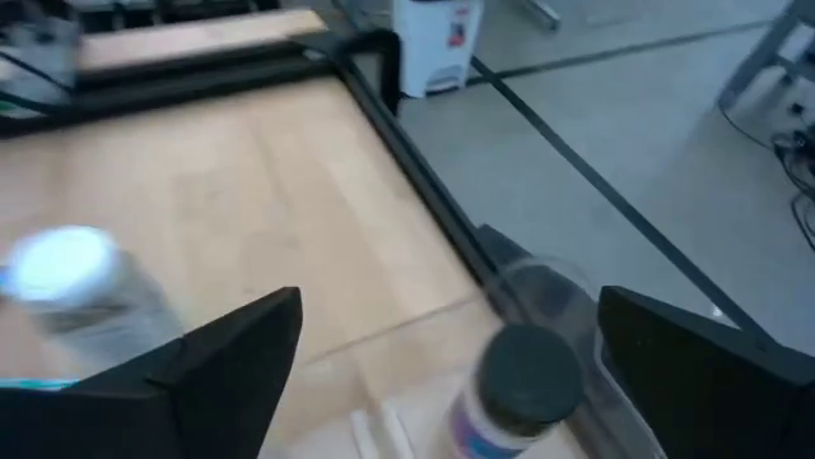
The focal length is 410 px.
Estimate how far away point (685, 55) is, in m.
2.382
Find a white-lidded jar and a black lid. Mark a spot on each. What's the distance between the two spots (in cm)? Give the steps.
White-lidded jar: at (78, 282), depth ≈ 19.5 cm
Black lid: at (530, 380), depth ≈ 17.6 cm
Offset in the image plane ≈ 21.4 cm
Depth offset = 19.5 − 17.6 = 1.9 cm
Total distance = √(offset in the image plane² + depth offset²) = √(21.4² + 1.9²) = 21.5 cm
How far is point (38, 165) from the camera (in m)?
0.381
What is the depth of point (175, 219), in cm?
35.4
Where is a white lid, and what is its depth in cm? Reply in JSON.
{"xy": [64, 260], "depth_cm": 20.0}
